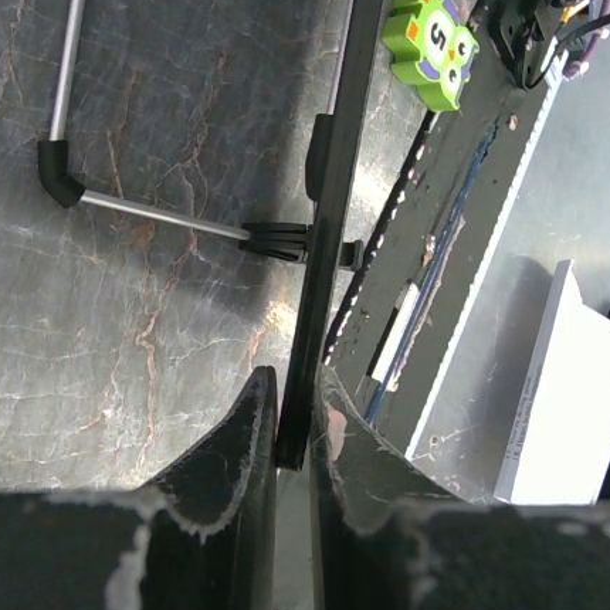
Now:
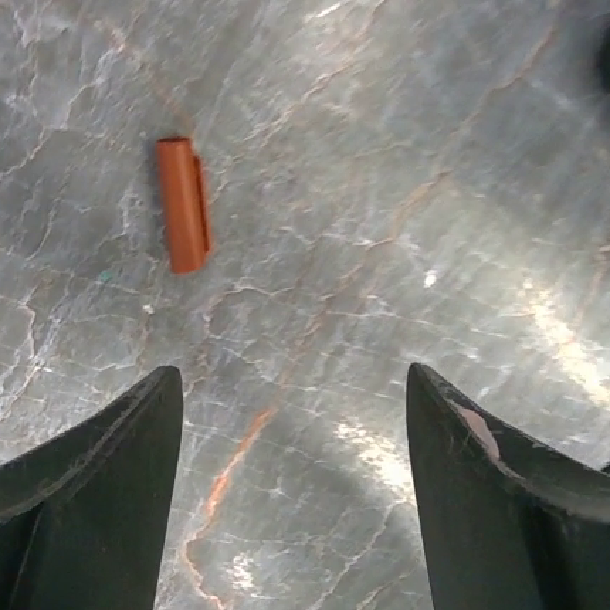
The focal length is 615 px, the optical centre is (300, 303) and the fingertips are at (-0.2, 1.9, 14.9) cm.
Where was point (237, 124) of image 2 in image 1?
out of view
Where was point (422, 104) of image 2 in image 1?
out of view
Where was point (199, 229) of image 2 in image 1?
out of view
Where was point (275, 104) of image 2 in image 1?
out of view
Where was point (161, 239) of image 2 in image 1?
out of view
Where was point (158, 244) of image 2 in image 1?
out of view
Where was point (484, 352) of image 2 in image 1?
[65, 476]
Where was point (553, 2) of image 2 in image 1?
out of view
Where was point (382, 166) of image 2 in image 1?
out of view
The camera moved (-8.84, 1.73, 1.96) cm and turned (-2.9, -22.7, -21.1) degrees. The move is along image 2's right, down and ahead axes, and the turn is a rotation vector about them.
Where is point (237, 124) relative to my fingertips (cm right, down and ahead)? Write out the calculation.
In image 1: out of view, so can't triangulate
Depth by eye: about 19.6 cm
Right of the camera = (x - centre x) * depth / focal length = (237 - 300) * 19.6 / 615 = -2.0 cm
Down from the camera = (y - centre y) * depth / focal length = (124 - 303) * 19.6 / 615 = -5.7 cm
From the fingertips = (right, down, depth) - fingertips = (-2.0, -5.7, 19.6) - (-0.2, 1.9, 14.9) = (-1.8, -7.6, 4.7) cm
Would the fingertips close on that exact spot? no
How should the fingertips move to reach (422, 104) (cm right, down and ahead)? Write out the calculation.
In image 1: out of view, so can't triangulate
Depth by eye: about 21.1 cm
Right of the camera = (x - centre x) * depth / focal length = (422 - 300) * 21.1 / 615 = 4.2 cm
Down from the camera = (y - centre y) * depth / focal length = (104 - 303) * 21.1 / 615 = -6.8 cm
From the fingertips = (right, down, depth) - fingertips = (4.2, -6.8, 21.1) - (-0.2, 1.9, 14.9) = (4.4, -8.7, 6.2) cm
Would the fingertips close on that exact spot? no
